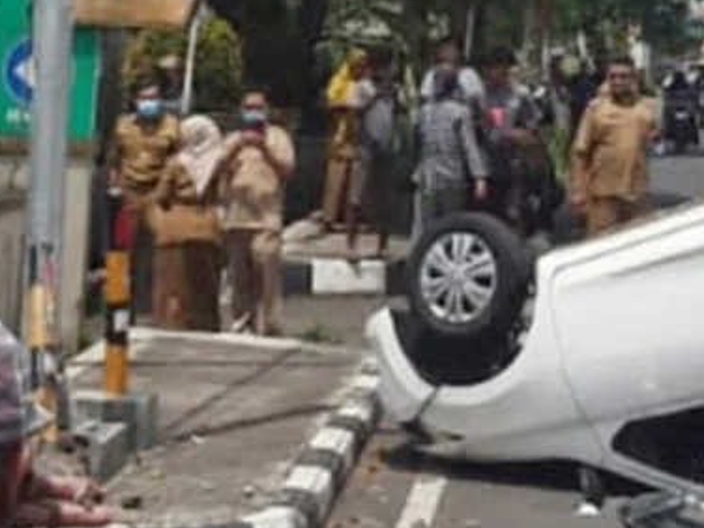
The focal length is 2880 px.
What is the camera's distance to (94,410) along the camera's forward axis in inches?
508

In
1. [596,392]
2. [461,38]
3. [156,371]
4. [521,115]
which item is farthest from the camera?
[461,38]

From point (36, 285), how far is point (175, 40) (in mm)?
14072

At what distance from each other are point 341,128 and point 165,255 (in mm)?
7225

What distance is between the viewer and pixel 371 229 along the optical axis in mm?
24996

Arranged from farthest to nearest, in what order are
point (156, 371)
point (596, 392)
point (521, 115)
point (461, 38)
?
1. point (461, 38)
2. point (521, 115)
3. point (156, 371)
4. point (596, 392)

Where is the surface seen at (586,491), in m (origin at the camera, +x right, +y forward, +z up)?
(1.00, 12.21, -0.97)

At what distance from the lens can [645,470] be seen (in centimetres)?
1207

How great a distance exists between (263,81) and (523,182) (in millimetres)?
9956

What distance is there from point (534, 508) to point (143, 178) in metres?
5.73

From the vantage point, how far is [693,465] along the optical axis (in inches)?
478

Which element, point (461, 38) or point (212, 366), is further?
point (461, 38)

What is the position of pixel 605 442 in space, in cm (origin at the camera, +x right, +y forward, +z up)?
(107, 1209, -75)

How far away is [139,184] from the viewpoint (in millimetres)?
17279

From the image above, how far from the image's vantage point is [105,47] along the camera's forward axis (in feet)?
67.5

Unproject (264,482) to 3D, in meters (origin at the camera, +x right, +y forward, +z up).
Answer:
(-0.36, 12.14, -0.92)

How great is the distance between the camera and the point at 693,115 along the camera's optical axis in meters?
56.1

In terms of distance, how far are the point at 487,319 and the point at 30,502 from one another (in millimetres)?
9839

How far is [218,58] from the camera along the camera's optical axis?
27587 mm

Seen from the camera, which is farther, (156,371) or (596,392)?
(156,371)

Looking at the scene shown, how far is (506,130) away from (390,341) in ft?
30.1

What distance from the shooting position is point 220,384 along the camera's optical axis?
1569 centimetres

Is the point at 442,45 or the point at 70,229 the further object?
the point at 442,45
